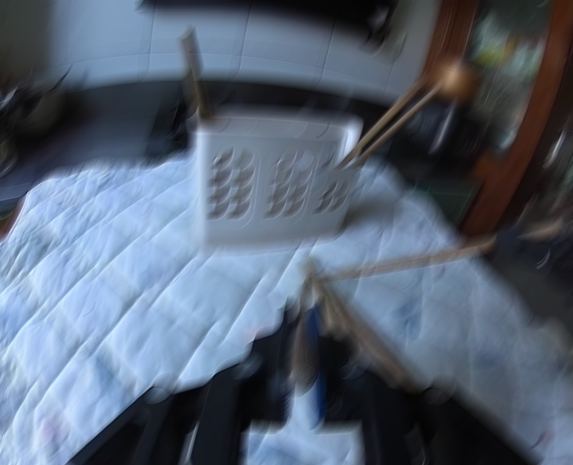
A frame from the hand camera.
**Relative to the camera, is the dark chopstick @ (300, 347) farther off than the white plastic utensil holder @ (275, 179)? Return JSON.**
{"estimate": false}

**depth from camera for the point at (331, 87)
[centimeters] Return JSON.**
{"estimate_cm": 101.7}

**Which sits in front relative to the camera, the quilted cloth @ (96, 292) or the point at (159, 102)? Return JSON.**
{"estimate": "quilted cloth @ (96, 292)"}

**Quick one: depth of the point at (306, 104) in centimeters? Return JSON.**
{"estimate_cm": 88.9}

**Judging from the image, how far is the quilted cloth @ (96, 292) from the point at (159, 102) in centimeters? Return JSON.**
{"estimate_cm": 81.5}

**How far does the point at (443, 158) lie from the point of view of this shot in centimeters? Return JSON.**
{"estimate_cm": 83.1}

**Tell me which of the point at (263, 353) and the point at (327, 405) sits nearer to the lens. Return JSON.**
{"estimate": "point at (327, 405)"}

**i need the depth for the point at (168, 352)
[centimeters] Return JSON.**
{"estimate_cm": 20.3}

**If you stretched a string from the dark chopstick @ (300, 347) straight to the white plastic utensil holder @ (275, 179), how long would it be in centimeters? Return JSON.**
{"estimate_cm": 21.2}

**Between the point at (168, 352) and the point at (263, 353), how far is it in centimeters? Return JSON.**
{"estimate_cm": 15.7}

